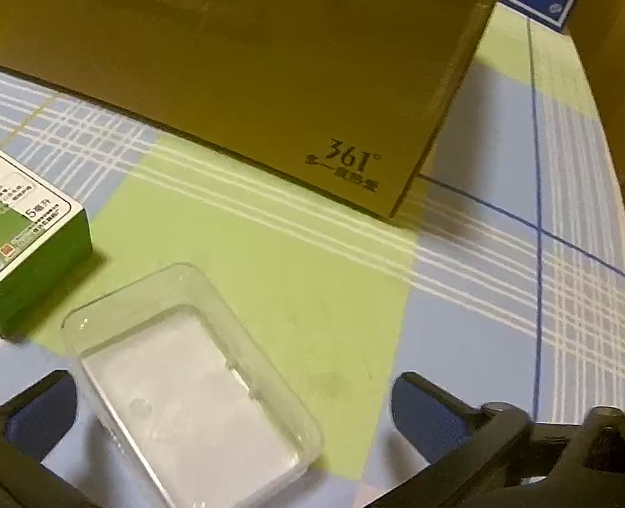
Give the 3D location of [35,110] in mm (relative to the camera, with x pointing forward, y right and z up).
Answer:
(246, -155, 84)

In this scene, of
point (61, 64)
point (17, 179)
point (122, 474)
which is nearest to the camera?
point (122, 474)

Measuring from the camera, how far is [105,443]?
0.517 ft

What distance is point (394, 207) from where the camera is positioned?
0.24 meters

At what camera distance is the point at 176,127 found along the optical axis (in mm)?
252

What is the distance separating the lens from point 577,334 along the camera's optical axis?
24.4cm

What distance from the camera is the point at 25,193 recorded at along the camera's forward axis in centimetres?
17.5

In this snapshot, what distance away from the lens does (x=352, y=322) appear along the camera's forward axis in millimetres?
215

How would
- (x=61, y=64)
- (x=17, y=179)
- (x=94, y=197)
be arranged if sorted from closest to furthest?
(x=17, y=179)
(x=94, y=197)
(x=61, y=64)

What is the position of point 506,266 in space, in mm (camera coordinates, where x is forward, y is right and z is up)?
(258, 106, -6)

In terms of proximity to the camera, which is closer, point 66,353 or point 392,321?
point 66,353

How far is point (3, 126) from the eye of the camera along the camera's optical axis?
233mm

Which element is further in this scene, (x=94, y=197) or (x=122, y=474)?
(x=94, y=197)

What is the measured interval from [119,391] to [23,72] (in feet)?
0.69

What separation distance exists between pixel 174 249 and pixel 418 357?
11.7cm

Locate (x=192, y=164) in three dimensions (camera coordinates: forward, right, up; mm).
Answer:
(247, -60, 45)

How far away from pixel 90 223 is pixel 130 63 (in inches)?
3.30

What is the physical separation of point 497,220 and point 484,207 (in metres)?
0.01

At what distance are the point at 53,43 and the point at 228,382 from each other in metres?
0.20

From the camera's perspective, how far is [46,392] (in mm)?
99

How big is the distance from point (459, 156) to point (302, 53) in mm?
145

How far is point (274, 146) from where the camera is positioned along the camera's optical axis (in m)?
0.24

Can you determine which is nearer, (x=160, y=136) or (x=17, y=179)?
(x=17, y=179)
